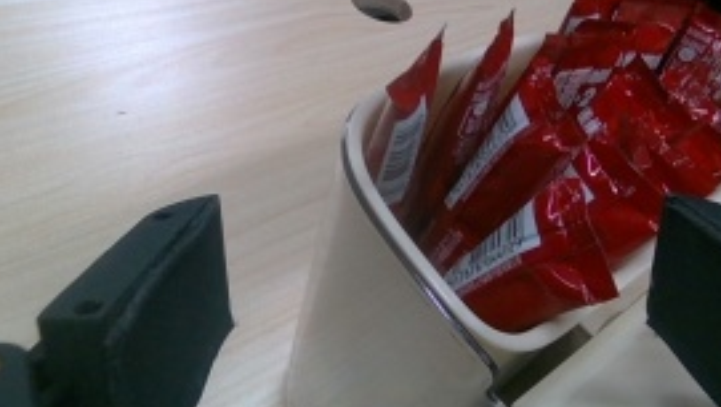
measured distance the cream holder @ [379, 352] to the surface at [238, 224] (cm) ... 15.2
the surface at [693, 91] / the surface at [544, 203] distance (cm) ... 8.0
distance between the surface at [464, 43] and the surface at [235, 126] (cm) ... 20.5
depth reading for the cream holder @ [379, 352] (cm) ... 14.5
the surface at [272, 147] distance from lens (cm) ... 31.8
depth at the surface at [693, 91] (cm) ... 16.3
depth excess of the surface at [238, 224] over the surface at [544, 203] (cm) ... 16.2
